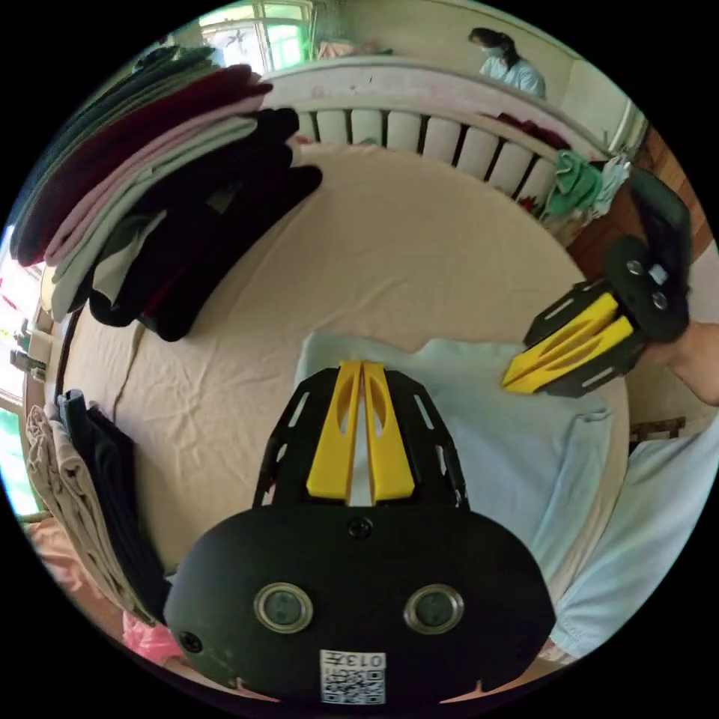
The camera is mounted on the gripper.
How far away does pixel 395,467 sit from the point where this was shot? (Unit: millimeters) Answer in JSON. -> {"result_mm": 68}
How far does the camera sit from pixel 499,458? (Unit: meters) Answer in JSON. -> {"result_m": 0.164}
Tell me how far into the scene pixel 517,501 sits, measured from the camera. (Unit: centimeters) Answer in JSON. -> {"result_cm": 15.4}
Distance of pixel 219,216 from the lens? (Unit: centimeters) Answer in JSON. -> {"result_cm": 16.6}
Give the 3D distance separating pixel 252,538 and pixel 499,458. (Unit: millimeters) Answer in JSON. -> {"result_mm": 208}
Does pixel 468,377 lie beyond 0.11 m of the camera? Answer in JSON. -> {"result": true}
